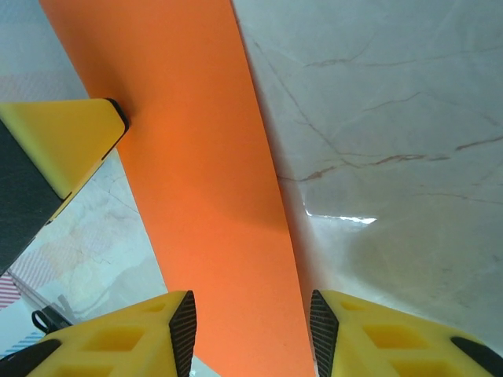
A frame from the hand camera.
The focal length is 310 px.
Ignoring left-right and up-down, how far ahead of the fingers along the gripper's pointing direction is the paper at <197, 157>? 0.046 meters
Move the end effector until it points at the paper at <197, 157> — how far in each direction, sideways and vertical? 0.022 meters to the left, then 0.030 meters up
